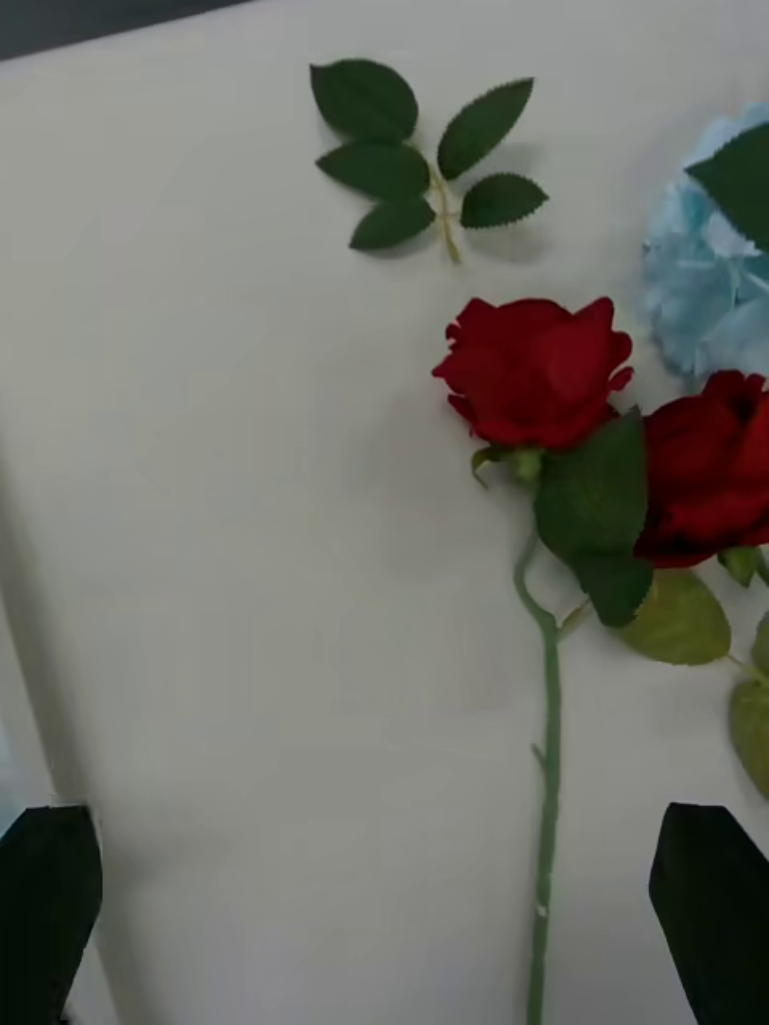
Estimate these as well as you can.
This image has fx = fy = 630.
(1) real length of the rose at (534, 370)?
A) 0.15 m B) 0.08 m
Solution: B)
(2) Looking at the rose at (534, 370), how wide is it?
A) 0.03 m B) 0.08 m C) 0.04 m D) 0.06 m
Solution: D)
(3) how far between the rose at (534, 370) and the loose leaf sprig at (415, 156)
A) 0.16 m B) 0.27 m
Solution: A)
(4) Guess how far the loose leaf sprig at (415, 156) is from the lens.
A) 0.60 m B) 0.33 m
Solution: B)
